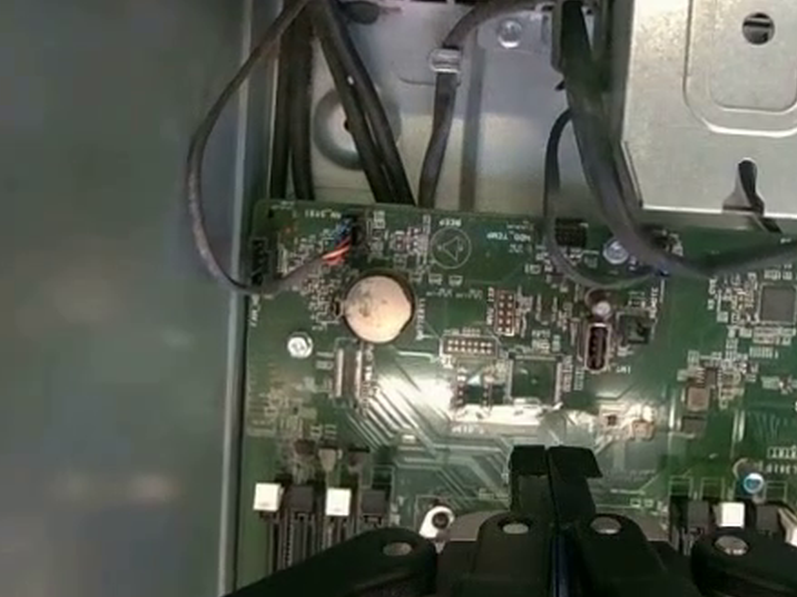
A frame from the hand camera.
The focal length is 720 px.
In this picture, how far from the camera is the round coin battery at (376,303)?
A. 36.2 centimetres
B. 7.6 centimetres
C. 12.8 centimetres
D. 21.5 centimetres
D
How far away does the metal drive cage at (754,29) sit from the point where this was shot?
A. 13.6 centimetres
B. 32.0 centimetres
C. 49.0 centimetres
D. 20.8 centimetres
A
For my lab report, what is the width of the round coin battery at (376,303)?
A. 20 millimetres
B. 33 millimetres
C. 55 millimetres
A
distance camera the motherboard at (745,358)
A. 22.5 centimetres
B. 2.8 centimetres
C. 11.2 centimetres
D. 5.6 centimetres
A
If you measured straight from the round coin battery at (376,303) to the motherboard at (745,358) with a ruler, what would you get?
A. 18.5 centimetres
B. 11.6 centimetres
B
